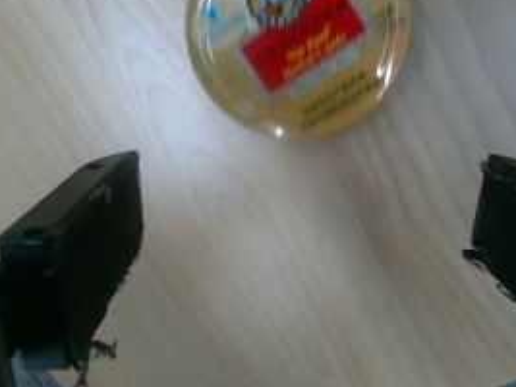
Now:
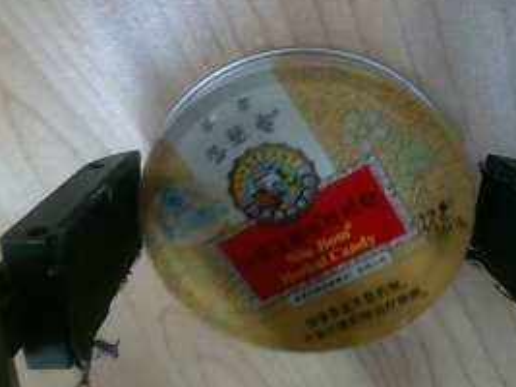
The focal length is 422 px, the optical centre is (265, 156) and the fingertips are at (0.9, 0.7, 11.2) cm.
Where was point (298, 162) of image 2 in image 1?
out of view
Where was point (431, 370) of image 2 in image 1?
[401, 198]
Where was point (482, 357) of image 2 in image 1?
[438, 185]
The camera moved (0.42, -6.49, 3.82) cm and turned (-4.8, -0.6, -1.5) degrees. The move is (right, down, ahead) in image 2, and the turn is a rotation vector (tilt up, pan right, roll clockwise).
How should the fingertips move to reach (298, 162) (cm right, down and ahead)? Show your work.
In image 1: out of view, so can't triangulate
Depth ≈ 8.4 cm
Right of the camera = (x − centre x) × depth / focal length = (298 − 265) × 8.4 / 422 = 0.7 cm
Down from the camera = (y − centre y) × depth / focal length = (162 − 156) × 8.4 / 422 = 0.1 cm
Offset = (right, down, depth) − fingertips = (0.7, 0.1, 8.4) − (0.9, 0.7, 11.2) = (-0.2, -0.6, -2.8) cm
Between the fingers? maybe
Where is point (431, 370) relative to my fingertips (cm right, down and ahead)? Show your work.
In image 1: (401, 198)
Lens distortion: small
Corrected for the turn = (401, 198) rotated by (4.8, 0.6, 1.5) degrees = (404, 166)
Disparity in y = 166 − 370 = -204 px
Pixels from centre = 166 − 156 = 10 px
Depth = (focal length × move down − pixels from centre × move ahead) / disparity = (422 × (-6.49) − 10 × 3.82) / (-204) = (-2738.78 − 38.2) / (-204) = -2776.98 / (-204) = 13.6 cm
Right of the camera = (x − centre x) × depth / focal length = (431 − 265) × 13.6 / 422 = 5.3 cm
Down from the camera = (y − centre y) × depth / focal length = (370 − 156) × 13.6 / 422 = 6.9 cm
Offset = (right, down, depth) − fingertips = (5.3, 6.9, 13.6) − (0.9, 0.7, 11.2) = (4.4, 6.2, 2.4) cm
Between the fingers? no
